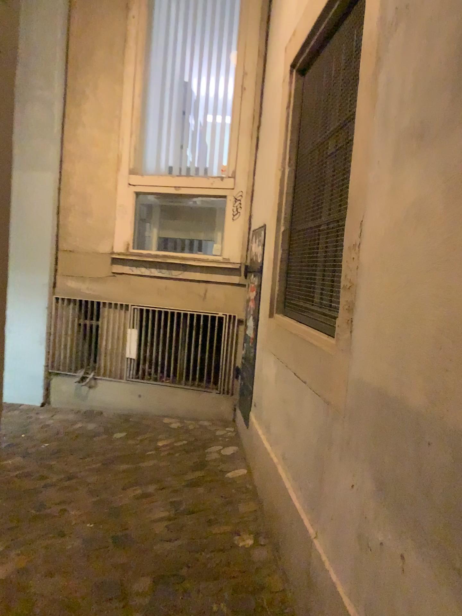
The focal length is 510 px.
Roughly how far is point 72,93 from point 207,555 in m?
3.46

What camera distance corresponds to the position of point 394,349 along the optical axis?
115 centimetres

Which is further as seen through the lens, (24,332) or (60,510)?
(24,332)

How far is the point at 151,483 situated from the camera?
2.69 m

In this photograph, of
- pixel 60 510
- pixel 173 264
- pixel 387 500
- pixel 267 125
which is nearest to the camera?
pixel 387 500

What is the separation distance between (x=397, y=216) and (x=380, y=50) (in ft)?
1.62

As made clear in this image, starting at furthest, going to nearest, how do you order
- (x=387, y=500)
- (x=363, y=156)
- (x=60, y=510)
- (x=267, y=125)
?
(x=267, y=125) > (x=60, y=510) > (x=363, y=156) > (x=387, y=500)

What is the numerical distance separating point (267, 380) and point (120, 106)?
2.50m

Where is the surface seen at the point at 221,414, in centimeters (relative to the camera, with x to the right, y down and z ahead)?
(-6, 83, 374)

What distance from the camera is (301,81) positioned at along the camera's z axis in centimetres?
248

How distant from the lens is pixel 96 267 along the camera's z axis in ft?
13.1

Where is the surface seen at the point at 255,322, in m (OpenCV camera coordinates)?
(0.16, 0.13, 3.15)

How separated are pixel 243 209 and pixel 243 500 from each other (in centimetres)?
193

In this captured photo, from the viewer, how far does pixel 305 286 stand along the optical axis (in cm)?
221

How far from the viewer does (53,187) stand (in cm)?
403

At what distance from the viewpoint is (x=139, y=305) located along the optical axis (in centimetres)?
389

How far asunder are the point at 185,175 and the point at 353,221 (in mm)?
2977

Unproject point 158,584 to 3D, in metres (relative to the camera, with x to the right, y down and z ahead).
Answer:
(-0.26, 1.05, 1.88)

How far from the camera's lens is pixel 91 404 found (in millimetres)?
4000

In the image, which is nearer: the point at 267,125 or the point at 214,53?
the point at 267,125

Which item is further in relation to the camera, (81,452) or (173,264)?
(173,264)

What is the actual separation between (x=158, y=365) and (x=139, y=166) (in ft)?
5.16

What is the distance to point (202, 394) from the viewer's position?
3842mm
